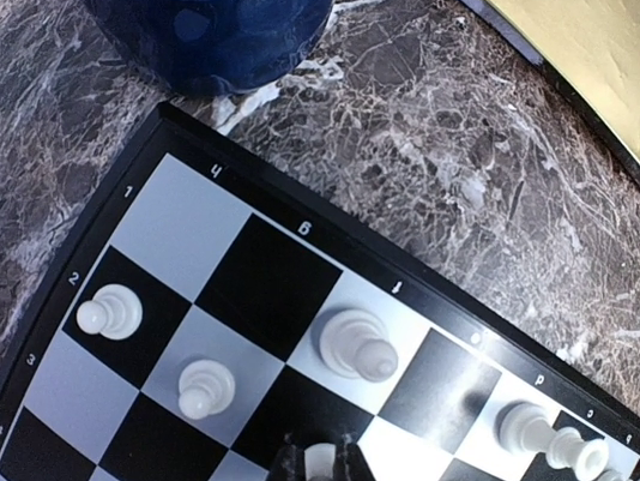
- What distance separates pixel (47,140) from pixel (393,109) (centimeters)? Digits only.
= 13.2
- What is the direct line distance between pixel (134,8) and pixel (37,463) (centimeters)? Digits only.
= 14.0
- I want to know how far pixel (37,463) is from the camera. (Unit: centimeters) Digits only.
= 10.0
